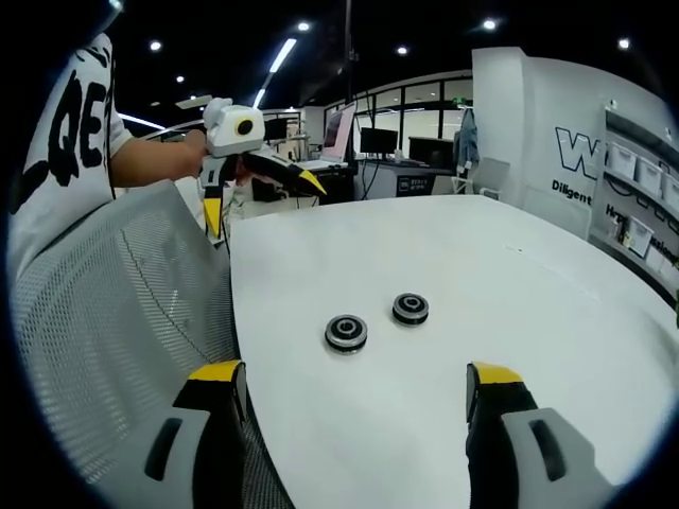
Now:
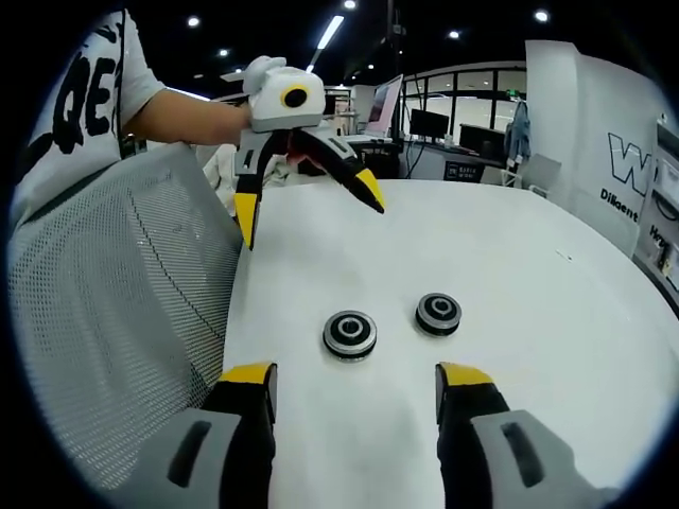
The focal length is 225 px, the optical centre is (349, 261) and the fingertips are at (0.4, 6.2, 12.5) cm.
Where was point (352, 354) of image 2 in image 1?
[351, 346]
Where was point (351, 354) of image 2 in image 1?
[350, 347]
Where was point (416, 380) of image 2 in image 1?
[404, 363]
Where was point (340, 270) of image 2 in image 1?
[316, 281]
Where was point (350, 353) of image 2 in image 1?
[349, 346]
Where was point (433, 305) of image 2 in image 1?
[405, 302]
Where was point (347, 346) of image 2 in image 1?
[346, 340]
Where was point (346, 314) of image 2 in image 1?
[341, 317]
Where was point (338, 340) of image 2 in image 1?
[339, 337]
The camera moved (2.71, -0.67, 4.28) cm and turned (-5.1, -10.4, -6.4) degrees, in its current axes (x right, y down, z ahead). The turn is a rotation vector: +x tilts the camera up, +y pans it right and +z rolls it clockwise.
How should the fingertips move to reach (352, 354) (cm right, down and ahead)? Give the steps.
Match in image 1: (351, 346)
Lens distortion: small
With the camera's turn undone = (351, 346) rotated by (5.1, 10.4, 6.4) degrees = (383, 327)
Shift in x = 383 - 352 = 31 px
Pixels from centre = 383 - 349 = 34 px
Depth = (focal length * move right - pixels from centre * move ahead) / shift = (225 * 2.71 - 34 * 4.28) / 31 = (609.75 - 145.52) / 31 = 464.23 / 31 = 15.0 cm
Right of the camera ~ 0.2 cm
Down from the camera ~ 6.6 cm
From the fingertips = (right, down, depth) - fingertips = (0.2, 6.6, 15.0) - (0.4, 6.2, 12.5) = (-0.2, 0.4, 2.5) cm
Between the fingers? no
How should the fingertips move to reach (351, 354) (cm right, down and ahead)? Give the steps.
Match in image 1: (350, 347)
Lens distortion: small
With the camera's turn undone = (350, 347) rotated by (5.1, 10.4, 6.4) degrees = (382, 328)
Shift in x = 382 - 351 = 31 px
Pixels from centre = 382 - 349 = 33 px
Depth = (focal length * move right - pixels from centre * move ahead) / shift = (225 * 2.71 - 33 * 4.28) / 31 = (609.75 - 141.24) / 31 = 468.51 / 31 = 15.1 cm
Right of the camera ~ 0.2 cm
Down from the camera ~ 6.7 cm
From the fingertips = (right, down, depth) - fingertips = (0.2, 6.7, 15.1) - (0.4, 6.2, 12.5) = (-0.2, 0.5, 2.6) cm
Between the fingers? no
